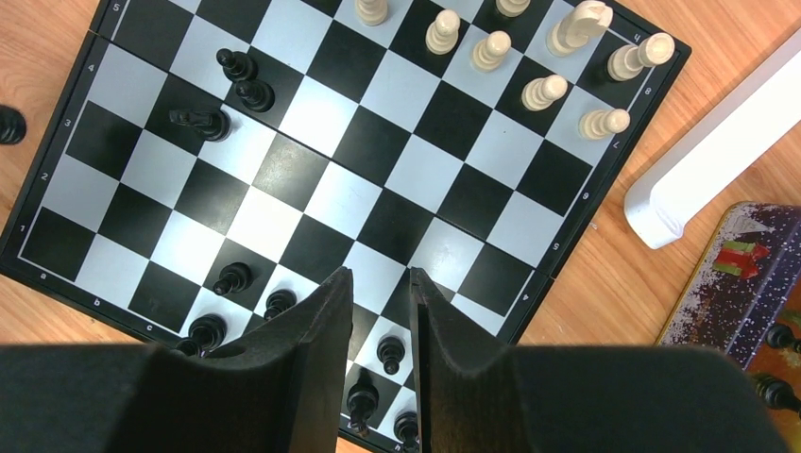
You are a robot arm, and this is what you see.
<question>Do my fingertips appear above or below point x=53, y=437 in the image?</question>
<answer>above</answer>
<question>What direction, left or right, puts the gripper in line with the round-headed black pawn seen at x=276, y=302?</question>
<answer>left</answer>
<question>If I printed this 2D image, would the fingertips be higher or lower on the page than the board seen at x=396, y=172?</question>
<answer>lower</answer>
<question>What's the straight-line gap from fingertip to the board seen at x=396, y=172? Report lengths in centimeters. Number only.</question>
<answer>8.3</answer>
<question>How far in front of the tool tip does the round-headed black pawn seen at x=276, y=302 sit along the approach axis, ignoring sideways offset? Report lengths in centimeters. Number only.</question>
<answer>2.8</answer>
